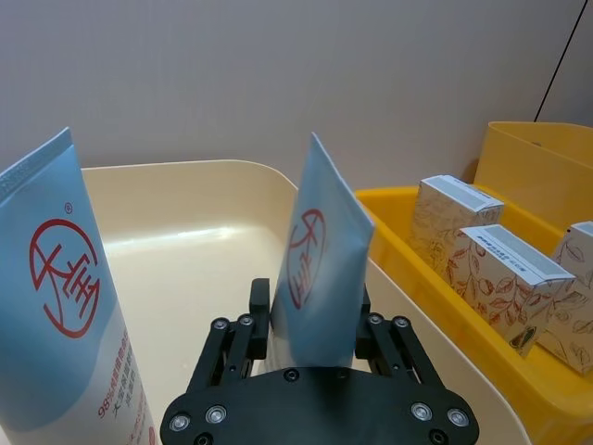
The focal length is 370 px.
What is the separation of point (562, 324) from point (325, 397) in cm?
25.9

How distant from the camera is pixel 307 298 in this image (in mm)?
134

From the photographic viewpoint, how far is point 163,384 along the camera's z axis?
0.239m

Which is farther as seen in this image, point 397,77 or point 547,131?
point 547,131

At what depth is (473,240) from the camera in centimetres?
23.9

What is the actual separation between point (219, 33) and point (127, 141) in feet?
0.420

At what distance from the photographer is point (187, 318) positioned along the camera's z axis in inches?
11.39

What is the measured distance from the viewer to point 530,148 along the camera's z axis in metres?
0.419

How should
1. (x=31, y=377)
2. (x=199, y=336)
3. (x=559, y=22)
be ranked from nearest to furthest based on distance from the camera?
(x=31, y=377) → (x=199, y=336) → (x=559, y=22)

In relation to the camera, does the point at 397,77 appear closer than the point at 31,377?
No

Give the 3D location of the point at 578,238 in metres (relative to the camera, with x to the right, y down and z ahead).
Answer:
(0.208, 0.011, 0.265)

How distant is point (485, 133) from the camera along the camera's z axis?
0.521 m

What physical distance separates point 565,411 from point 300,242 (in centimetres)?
15.4

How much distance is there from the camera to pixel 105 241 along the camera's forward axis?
34.7cm

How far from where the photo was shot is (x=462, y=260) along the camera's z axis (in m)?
0.251

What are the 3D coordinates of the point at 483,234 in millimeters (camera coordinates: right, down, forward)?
(127, 7, 245)

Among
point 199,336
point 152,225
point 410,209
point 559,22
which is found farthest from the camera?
point 559,22

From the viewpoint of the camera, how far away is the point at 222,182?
1.225 ft

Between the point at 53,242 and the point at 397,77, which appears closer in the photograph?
the point at 53,242

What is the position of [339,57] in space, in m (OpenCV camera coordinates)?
(0.045, -0.172, 0.374)

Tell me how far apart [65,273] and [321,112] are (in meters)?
0.333

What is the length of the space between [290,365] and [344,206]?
0.219ft

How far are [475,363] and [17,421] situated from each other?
224 mm
